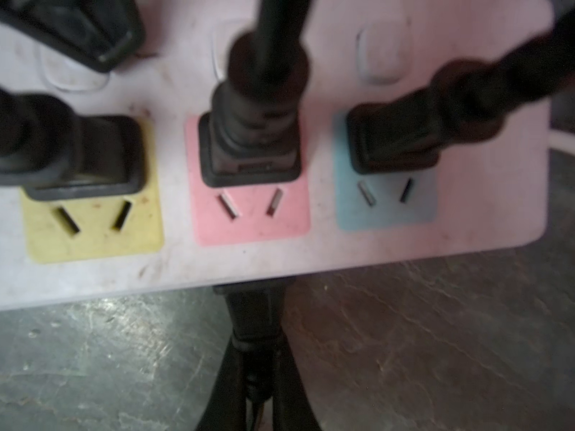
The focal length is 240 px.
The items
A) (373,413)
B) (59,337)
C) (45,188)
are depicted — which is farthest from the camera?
(373,413)

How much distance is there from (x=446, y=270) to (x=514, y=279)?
3.9 cm

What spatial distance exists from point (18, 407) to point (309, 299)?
4.78 inches

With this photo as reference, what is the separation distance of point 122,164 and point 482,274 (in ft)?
0.523

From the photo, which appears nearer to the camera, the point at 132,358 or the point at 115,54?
the point at 115,54

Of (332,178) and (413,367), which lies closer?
(332,178)

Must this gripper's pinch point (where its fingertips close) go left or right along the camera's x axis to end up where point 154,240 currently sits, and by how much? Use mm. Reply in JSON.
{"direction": "left", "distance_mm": 29}

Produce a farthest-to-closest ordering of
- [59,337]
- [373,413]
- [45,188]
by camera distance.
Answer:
[373,413]
[59,337]
[45,188]

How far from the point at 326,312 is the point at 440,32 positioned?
103 millimetres

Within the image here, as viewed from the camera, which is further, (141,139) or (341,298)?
(341,298)

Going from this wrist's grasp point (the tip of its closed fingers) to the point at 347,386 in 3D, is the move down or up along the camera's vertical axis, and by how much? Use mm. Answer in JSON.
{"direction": "down", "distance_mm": 25}

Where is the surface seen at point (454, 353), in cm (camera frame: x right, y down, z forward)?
(8.0, 6.3, 13.0)

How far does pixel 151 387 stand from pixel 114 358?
0.062 ft

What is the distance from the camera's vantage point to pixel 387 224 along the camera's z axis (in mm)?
83

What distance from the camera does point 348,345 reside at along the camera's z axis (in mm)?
115

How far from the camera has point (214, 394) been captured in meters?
0.065

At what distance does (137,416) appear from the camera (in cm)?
9.5

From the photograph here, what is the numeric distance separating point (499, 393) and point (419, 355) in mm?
52

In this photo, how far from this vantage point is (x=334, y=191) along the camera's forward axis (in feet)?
0.257

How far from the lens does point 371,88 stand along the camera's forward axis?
0.078 meters

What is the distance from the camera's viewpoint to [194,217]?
0.069 meters

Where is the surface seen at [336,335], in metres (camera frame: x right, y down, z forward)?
(0.022, 0.050, 0.113)

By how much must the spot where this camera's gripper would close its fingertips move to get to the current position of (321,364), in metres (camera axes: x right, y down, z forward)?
(0.025, 0.014, 0.017)

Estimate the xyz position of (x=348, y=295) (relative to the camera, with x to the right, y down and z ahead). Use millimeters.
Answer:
(27, 33, 113)

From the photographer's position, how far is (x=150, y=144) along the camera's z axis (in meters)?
0.065

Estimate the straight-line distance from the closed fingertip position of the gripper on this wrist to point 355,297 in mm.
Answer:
47

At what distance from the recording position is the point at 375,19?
0.076 meters
